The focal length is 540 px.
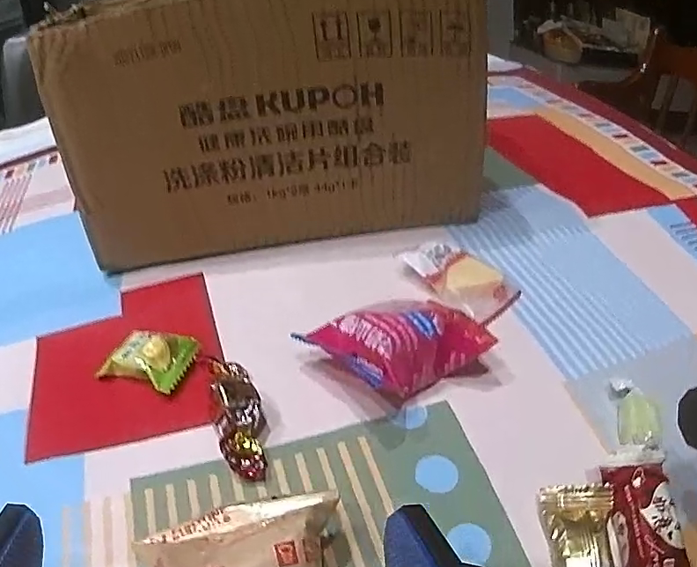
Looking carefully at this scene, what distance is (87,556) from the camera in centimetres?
15.9

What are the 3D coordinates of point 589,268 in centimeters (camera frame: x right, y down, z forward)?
(14.5, -1.4, 30.1)

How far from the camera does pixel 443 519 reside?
17.8 centimetres

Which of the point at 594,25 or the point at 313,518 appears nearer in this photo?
the point at 313,518

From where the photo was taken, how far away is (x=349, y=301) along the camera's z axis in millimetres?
274

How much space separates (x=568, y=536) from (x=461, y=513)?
4.1 centimetres

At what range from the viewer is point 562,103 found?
0.550m

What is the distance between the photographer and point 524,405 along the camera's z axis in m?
0.220

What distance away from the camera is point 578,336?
0.254 m

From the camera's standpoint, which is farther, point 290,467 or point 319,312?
point 319,312

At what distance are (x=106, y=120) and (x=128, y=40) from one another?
0.043 meters

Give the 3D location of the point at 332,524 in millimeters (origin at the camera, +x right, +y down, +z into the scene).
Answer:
(-3, 83, 176)

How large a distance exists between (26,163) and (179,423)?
0.423m

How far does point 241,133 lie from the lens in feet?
0.869

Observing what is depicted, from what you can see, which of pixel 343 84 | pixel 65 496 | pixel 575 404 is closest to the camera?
pixel 65 496

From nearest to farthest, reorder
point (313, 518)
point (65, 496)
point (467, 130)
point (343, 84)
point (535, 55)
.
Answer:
point (313, 518) → point (65, 496) → point (343, 84) → point (467, 130) → point (535, 55)

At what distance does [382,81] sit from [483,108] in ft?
0.199

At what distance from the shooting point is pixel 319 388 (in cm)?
22.8

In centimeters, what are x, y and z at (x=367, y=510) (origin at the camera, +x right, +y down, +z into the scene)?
(0.9, 7.9, 18.1)

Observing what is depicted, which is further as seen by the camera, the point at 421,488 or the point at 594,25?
the point at 594,25

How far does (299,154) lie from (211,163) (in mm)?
46

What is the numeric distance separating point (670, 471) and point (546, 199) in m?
0.216

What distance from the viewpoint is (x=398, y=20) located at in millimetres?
245
